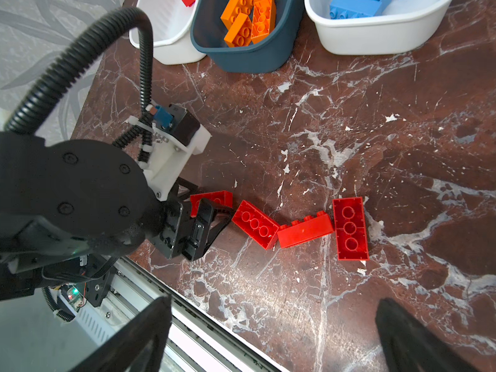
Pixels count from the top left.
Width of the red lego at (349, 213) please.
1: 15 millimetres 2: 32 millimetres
2
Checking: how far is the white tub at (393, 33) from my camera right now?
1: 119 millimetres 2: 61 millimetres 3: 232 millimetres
3
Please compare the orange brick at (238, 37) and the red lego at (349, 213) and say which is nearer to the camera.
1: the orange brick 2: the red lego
2
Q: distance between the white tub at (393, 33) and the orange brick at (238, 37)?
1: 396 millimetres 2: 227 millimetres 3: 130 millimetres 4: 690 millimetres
2
